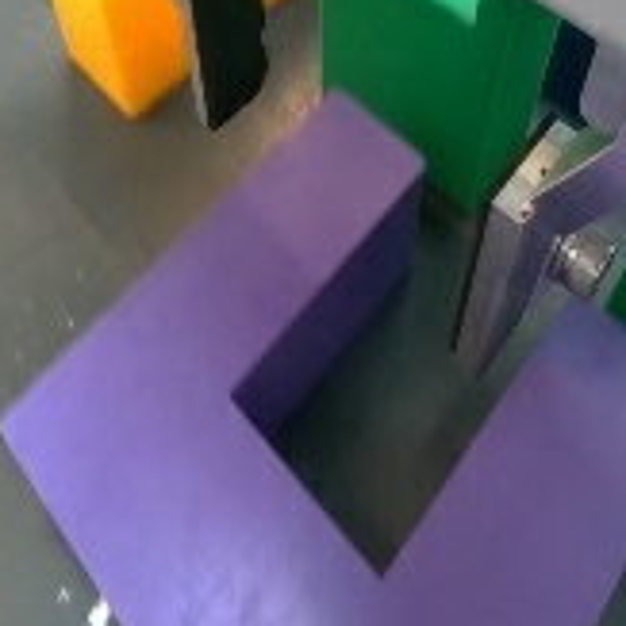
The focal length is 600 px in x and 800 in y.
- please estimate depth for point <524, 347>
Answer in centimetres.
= 15.8
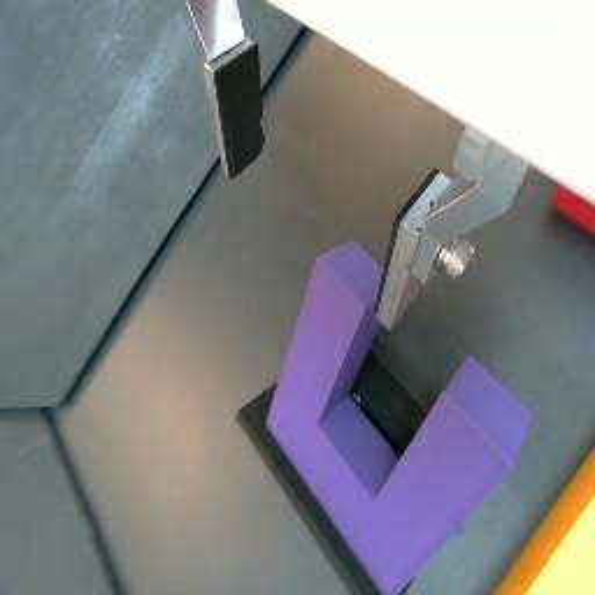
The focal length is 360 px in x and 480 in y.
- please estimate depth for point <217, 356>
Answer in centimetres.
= 28.9
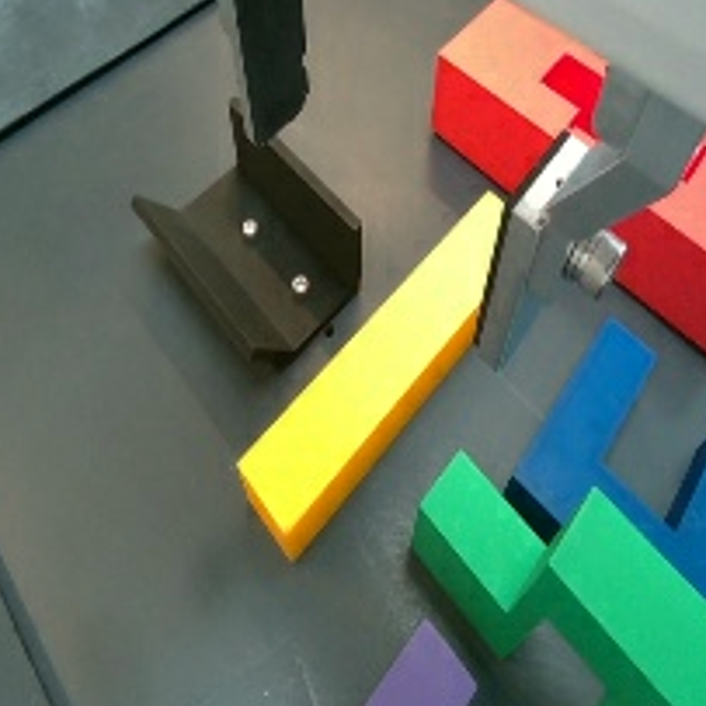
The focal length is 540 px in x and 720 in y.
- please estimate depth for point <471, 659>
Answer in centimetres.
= 26.8
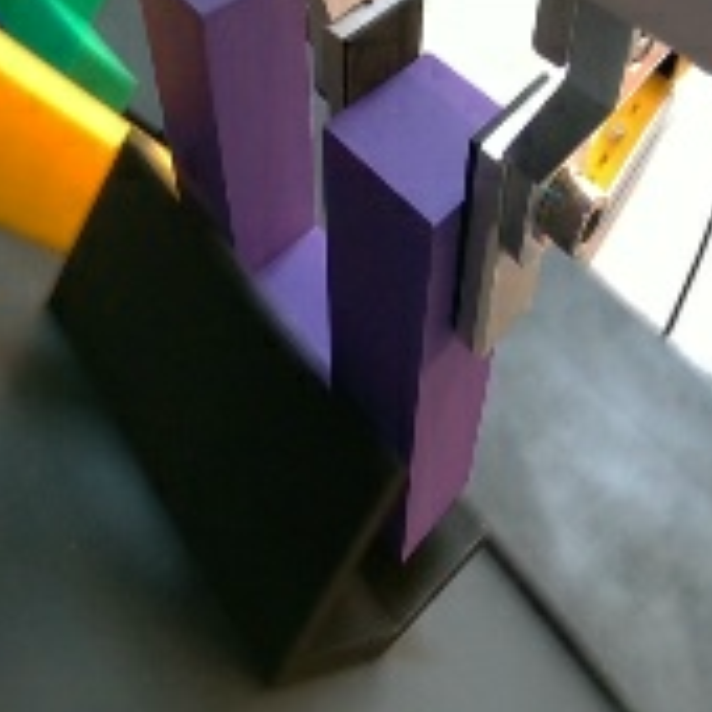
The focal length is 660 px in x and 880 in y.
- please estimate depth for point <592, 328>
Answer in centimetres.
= 45.4
